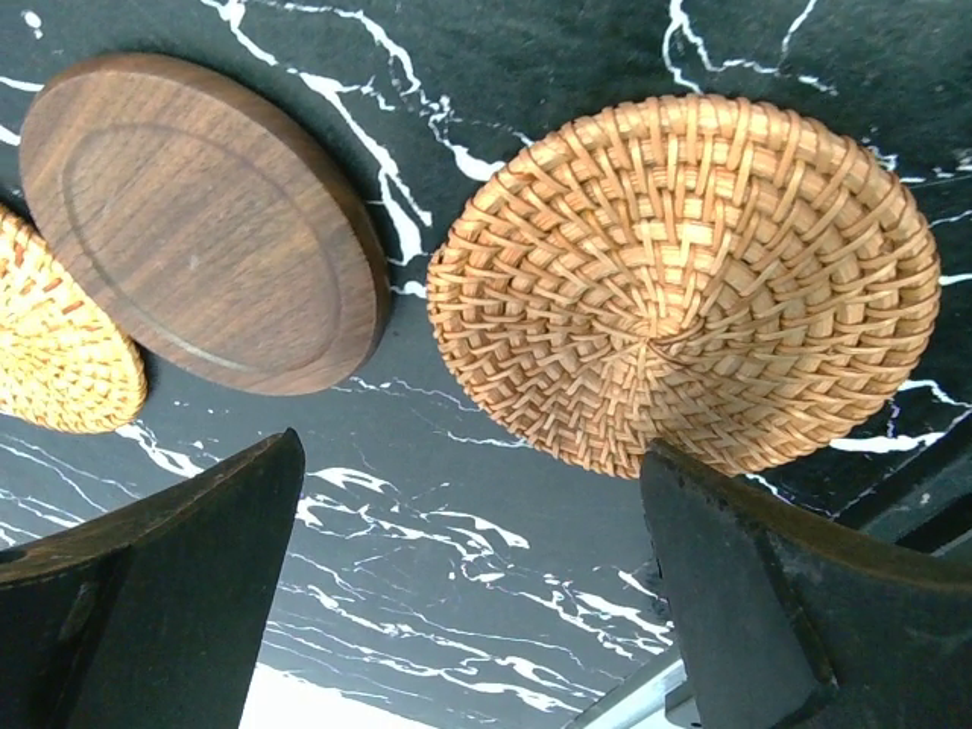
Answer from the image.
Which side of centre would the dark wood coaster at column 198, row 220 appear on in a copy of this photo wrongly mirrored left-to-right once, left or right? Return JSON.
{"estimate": "right"}
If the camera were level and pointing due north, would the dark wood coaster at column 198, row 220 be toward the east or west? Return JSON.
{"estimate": "west"}
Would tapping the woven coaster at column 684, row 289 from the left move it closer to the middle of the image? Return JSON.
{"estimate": "no"}
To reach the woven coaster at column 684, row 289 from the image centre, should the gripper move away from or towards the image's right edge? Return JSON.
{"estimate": "towards"}
